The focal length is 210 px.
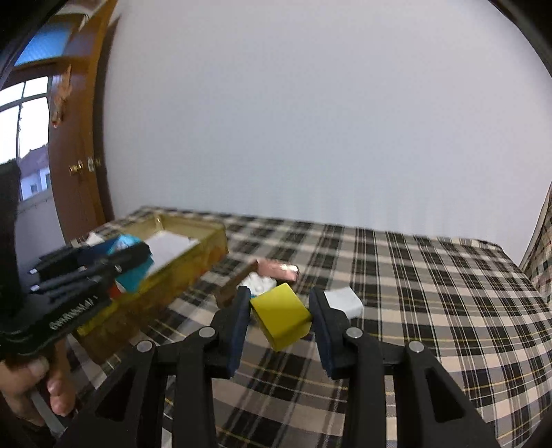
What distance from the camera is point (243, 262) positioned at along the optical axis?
1.064 feet

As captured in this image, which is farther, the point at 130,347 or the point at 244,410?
the point at 130,347

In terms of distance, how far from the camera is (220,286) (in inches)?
10.54

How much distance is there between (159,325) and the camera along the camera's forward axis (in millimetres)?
195

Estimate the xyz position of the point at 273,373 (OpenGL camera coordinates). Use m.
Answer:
(-0.004, -0.117, -0.155)

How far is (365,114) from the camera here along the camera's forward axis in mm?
350

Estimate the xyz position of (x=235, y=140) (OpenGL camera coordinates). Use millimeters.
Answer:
(-102, 230, -462)

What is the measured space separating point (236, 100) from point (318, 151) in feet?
0.755

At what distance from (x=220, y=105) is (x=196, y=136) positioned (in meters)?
0.110

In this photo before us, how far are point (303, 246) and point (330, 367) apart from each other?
0.310 m

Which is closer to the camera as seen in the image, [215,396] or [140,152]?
[215,396]

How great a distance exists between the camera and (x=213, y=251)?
306 mm

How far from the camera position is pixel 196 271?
0.274 meters

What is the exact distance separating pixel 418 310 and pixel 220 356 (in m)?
0.245

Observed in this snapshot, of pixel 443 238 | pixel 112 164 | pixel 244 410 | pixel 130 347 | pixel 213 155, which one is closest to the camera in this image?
pixel 244 410

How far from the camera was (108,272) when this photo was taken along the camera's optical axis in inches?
4.15

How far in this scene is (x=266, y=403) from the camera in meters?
0.127

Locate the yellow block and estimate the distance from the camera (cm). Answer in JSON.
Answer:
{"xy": [281, 317], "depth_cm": 9.9}
